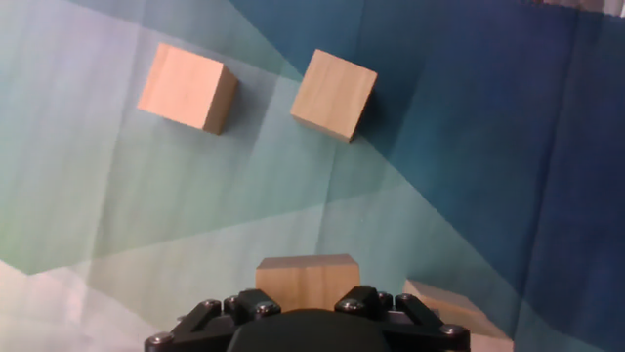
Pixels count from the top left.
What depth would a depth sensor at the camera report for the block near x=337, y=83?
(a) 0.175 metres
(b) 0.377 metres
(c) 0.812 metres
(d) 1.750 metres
b
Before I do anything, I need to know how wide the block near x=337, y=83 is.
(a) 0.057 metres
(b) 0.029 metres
a
